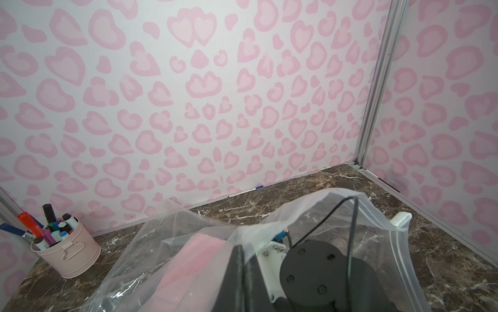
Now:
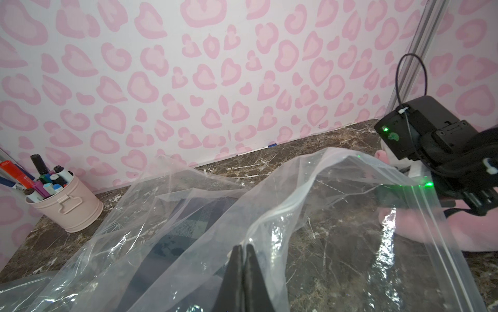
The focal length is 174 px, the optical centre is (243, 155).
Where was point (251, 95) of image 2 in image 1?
[241, 146]
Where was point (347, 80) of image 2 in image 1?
[319, 134]
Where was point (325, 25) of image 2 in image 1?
[298, 96]
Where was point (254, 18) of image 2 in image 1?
[243, 91]
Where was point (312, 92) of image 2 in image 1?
[291, 143]
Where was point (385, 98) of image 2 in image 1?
[351, 147]
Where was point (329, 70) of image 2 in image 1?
[304, 127]
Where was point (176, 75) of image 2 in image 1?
[178, 132]
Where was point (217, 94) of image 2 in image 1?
[212, 146]
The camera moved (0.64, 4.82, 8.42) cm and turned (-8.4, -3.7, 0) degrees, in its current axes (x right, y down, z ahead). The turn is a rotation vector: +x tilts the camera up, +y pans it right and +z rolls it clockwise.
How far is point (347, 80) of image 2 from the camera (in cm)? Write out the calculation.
Match in image 1: (319, 134)
Lens distortion: small, but non-square pixels can throw off triangulation
Depth by eye ≈ 55.2 cm
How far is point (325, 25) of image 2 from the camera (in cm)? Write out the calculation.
Match in image 1: (298, 96)
Lens distortion: small, but non-square pixels can throw off triangulation
Depth by eye ≈ 45.5 cm
